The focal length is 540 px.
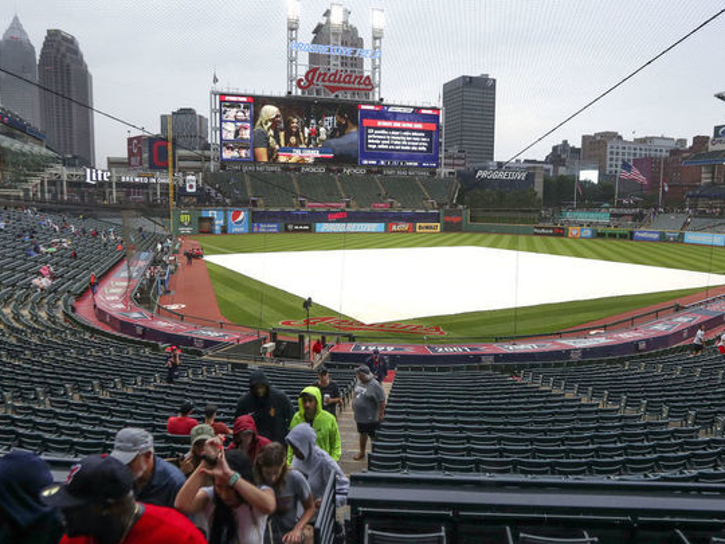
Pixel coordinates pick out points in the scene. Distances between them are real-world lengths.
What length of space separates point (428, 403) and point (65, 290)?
90.0 ft

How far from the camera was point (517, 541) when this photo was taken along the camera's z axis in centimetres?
413

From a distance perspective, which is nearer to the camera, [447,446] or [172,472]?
[172,472]

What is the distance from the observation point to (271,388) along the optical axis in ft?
20.0

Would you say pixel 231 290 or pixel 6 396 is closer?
pixel 6 396

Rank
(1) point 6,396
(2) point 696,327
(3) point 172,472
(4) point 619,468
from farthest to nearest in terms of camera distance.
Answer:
(2) point 696,327
(1) point 6,396
(4) point 619,468
(3) point 172,472

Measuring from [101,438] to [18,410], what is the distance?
135 inches

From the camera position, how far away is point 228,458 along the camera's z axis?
363 cm

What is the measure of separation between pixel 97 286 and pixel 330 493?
3504 cm

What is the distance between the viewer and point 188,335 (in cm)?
2385

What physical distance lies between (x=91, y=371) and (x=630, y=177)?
70601mm

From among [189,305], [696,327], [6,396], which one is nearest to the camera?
[6,396]

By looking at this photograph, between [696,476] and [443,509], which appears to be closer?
[443,509]

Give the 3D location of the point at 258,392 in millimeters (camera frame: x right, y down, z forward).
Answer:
(-1143, 1335, 5917)

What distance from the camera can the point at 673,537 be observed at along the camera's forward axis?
3998mm

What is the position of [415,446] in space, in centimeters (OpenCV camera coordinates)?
(74, 243, 737)

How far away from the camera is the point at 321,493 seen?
190 inches

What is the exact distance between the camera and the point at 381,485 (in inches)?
157

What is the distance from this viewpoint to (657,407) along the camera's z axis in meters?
11.5

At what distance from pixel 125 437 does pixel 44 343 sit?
734 inches

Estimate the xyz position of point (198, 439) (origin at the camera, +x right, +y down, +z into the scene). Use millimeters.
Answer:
(-1183, 1212, 3873)

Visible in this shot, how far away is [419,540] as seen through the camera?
3.65m

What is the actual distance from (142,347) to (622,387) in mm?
18197
